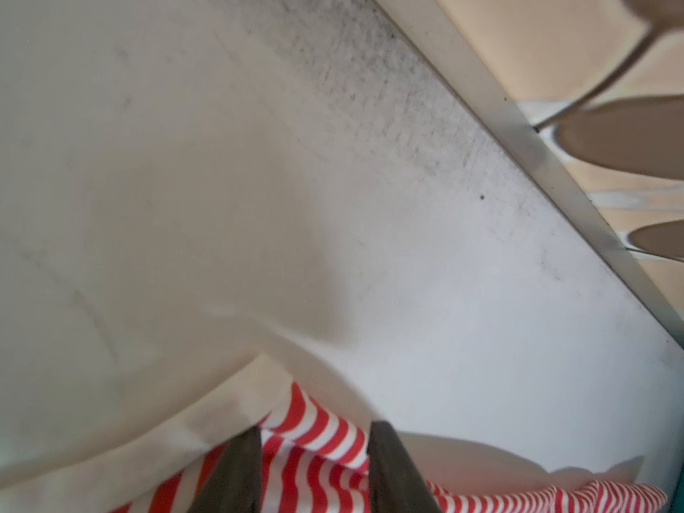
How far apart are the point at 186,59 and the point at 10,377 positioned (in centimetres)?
7.7

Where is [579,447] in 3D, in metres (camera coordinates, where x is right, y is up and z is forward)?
(0.158, -0.120, 0.250)

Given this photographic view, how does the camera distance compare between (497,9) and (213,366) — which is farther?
(497,9)

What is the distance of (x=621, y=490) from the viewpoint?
271mm

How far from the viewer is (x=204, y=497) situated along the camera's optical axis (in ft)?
0.22

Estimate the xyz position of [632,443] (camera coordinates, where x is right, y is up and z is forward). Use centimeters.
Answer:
(23.9, -14.4, 31.1)

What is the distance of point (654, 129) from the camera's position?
0.529 feet

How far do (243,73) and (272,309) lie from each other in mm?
62

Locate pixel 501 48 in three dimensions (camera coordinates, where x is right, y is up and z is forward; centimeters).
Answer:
(6.7, 8.2, 14.9)

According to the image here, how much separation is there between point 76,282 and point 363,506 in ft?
0.35

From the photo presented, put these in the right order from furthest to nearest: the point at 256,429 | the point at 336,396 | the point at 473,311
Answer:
the point at 473,311
the point at 336,396
the point at 256,429

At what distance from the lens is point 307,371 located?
11.4cm

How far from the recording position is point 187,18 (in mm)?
78

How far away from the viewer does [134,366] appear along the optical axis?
8.4 centimetres

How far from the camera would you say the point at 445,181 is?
0.14m

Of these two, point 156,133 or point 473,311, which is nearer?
point 156,133

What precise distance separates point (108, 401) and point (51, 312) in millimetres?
25

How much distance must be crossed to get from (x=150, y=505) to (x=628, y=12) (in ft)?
0.64

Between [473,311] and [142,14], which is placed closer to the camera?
[142,14]

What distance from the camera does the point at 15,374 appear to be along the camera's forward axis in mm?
71

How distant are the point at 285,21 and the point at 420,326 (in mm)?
109

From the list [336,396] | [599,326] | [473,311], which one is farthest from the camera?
[599,326]

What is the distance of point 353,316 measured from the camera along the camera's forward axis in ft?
0.40
